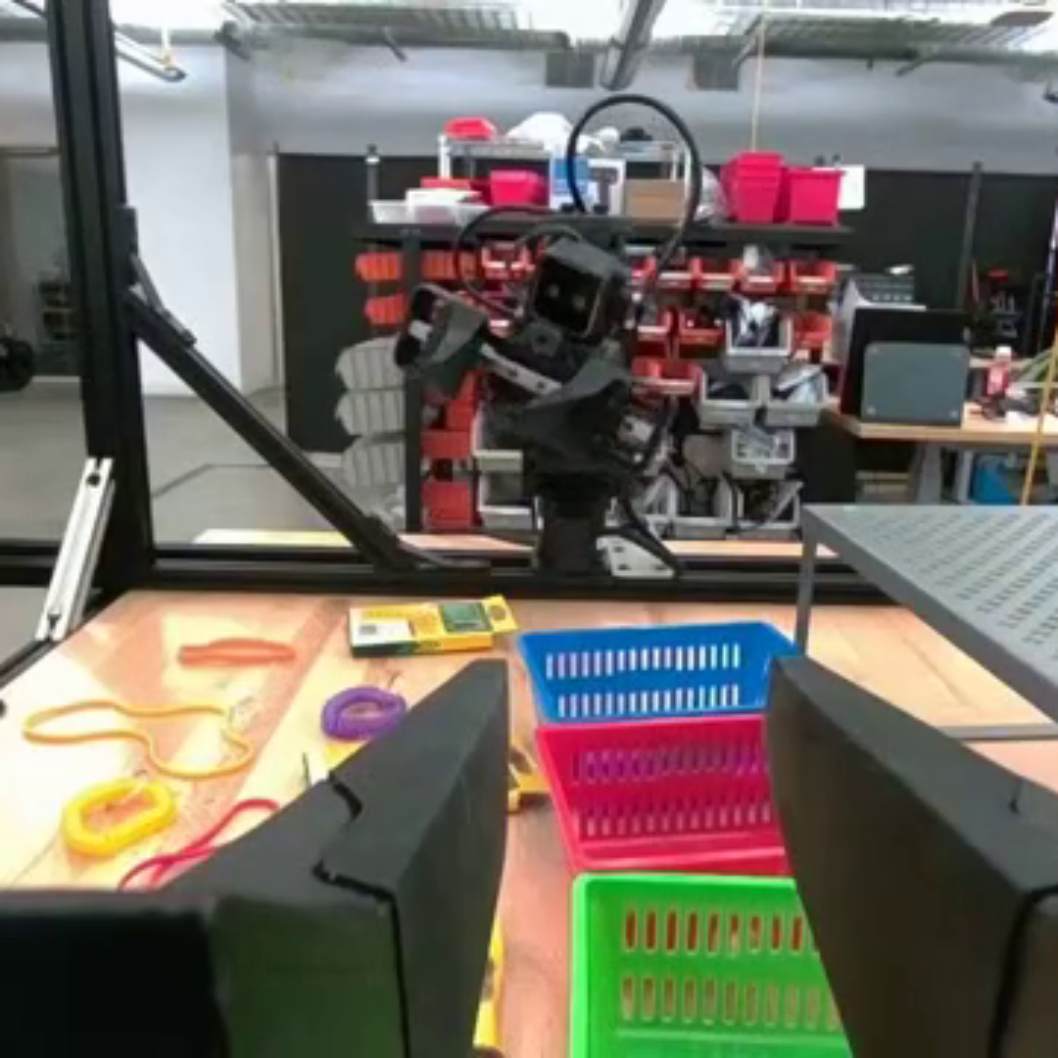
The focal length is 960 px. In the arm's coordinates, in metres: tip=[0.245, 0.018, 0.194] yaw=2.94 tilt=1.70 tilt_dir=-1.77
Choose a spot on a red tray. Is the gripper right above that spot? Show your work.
Red tray: at (659, 780)
Going straight down, the gripper lands: below the picture
Gap right in the picture ~ 0.048 m
Gap up in the picture ~ 0.315 m
Picture right, in the arm's axes = (cos(yaw), sin(yaw)) = (cos(2.94), sin(2.94)) = (-0.980, 0.200)
Picture up, in the arm's axes = (-sin(yaw), cos(yaw)) = (-0.200, -0.980)
Move = gap right * picture right + gap up * picture up = 0.048 * (-0.980, 0.200) + 0.315 * (-0.200, -0.980) = (-0.110, -0.299) m
Goal = tip + move = (0.245, 0.018) + (-0.110, -0.299) = (0.135, -0.281) m
Distance to move = sqrt((-0.110)**2 + (-0.299)**2) = 0.319 m
Lined up (within 0.02 m)? 0.319 >= 0.02, so no
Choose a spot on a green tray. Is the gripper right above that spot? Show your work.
Green tray: at (697, 974)
Going straight down, the gripper lands: below the picture
Gap right in the picture ~ 0.046 m
Gap up in the picture ~ 0.181 m
Picture right, in the arm's axes = (cos(yaw), sin(yaw)) = (cos(2.94), sin(2.94)) = (-0.980, 0.200)
Picture up, in the arm's axes = (-sin(yaw), cos(yaw)) = (-0.200, -0.980)
Move = gap right * picture right + gap up * picture up = 0.046 * (-0.980, 0.200) + 0.181 * (-0.200, -0.980) = (-0.081, -0.168) m
Goal = tip + move = (0.245, 0.018) + (-0.081, -0.168) = (0.164, -0.150) m
Distance to move = sqrt((-0.081)**2 + (-0.168)**2) = 0.187 m
Lined up (within 0.02 m)? 0.187 >= 0.02, so no
